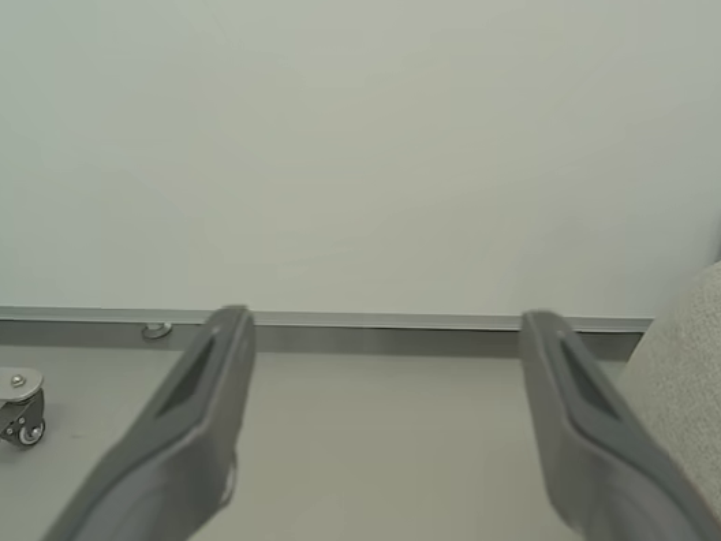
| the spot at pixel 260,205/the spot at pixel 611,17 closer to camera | The spot at pixel 611,17 |
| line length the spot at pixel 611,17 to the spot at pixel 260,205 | 374 mm |
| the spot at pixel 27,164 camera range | 697 mm |
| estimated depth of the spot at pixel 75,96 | 647 mm |
